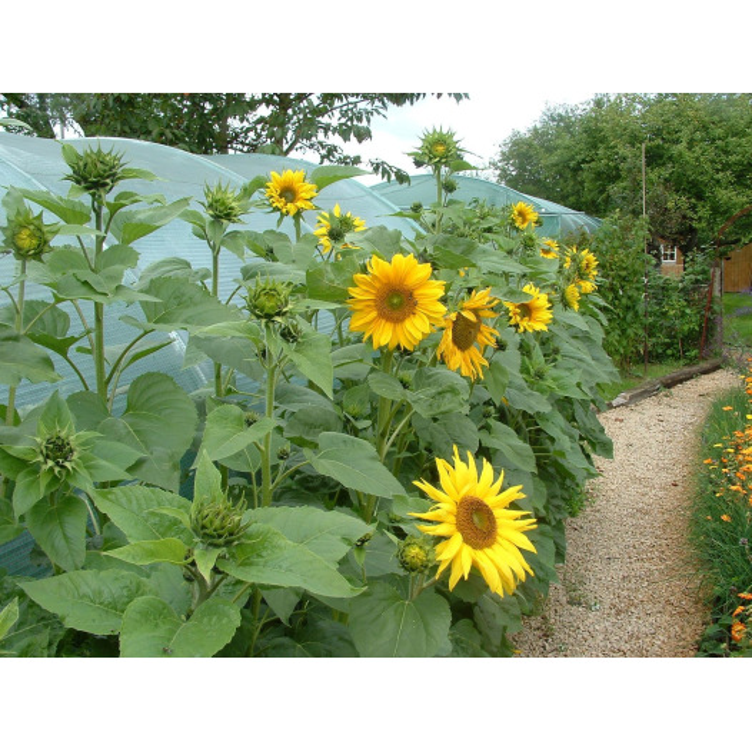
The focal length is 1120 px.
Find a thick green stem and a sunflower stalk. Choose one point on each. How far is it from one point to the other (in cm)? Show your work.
Thick green stem: pixel (99, 316), depth ~ 269.9 cm
Sunflower stalk: pixel (17, 328), depth ~ 263.2 cm
Gap in the image plane ~ 17.7 cm
Depth gap = 269.9 - 263.2 = 6.7 cm
Distance = sqrt(gap in the image plane**2 + depth gap**2) = sqrt(17.7**2 + 6.7**2) = 18.9 cm
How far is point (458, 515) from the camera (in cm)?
253.1
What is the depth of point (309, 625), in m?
2.733
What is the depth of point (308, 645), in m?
2.689
